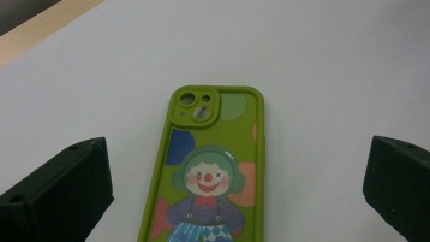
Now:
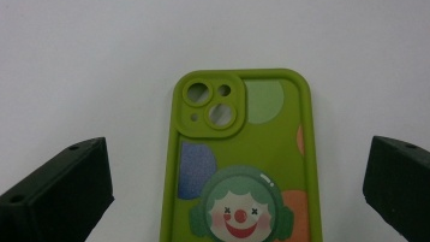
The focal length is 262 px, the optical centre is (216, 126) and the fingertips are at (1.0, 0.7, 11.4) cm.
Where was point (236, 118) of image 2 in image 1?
[211, 115]
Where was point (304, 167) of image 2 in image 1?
[256, 148]
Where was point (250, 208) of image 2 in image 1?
[215, 173]
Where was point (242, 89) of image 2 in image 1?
[218, 98]
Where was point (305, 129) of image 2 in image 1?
[258, 124]
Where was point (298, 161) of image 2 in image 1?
[252, 144]
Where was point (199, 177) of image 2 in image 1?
[182, 152]
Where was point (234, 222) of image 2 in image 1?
[203, 181]
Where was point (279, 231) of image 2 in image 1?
[234, 188]
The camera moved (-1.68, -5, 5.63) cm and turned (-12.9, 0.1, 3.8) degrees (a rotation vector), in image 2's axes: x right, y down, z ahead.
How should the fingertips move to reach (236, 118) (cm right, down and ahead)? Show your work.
Match in image 1: (211, 115)
Lens distortion: small
Corrected for the turn = (211, 115) rotated by (12.9, -0.1, -3.8) degrees = (208, 55)
Parallax in y = 55 - 118 = -63 px
Pixels from centre = 55 - 126 = -71 px
Depth = (focal length · move down - pixels from centre · move ahead) / parallax = (262 · (-5) - (-71) · 5.63) / (-63) = (-1310 - (-399.73)) / (-63) = -910.27 / (-63) = 14.4 cm
Right of the camera = (x - centre x) · depth / focal length = (236 - 216) · 14.4 / 262 = 1.1 cm
Down from the camera = (y - centre y) · depth / focal length = (118 - 126) · 14.4 / 262 = -0.4 cm
Offset = (right, down, depth) - fingertips = (1.1, -0.4, 14.4) - (1.0, 0.7, 11.4) = (0.1, -1.1, 3.0) cm
Between the fingers? no
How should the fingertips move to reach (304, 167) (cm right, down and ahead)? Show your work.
Match in image 1: (256, 148)
Lens distortion: small
Corrected for the turn = (256, 148) rotated by (12.9, -0.1, -3.8) degrees = (255, 86)
Parallax in y = 86 - 167 = -81 px
Pixels from centre = 86 - 126 = -40 px
Depth = (focal length · move down - pixels from centre · move ahead) / parallax = (262 · (-5) - (-40) · 5.63) / (-81) = (-1310 - (-225.2)) / (-81) = -1084.8 / (-81) = 13.4 cm
Right of the camera = (x - centre x) · depth / focal length = (304 - 216) · 13.4 / 262 = 4.5 cm
Down from the camera = (y - centre y) · depth / focal length = (167 - 126) · 13.4 / 262 = 2.1 cm
Offset = (right, down, depth) - fingertips = (4.5, 2.1, 13.4) - (1.0, 0.7, 11.4) = (3.5, 1.4, 2.0) cm
Between the fingers? no
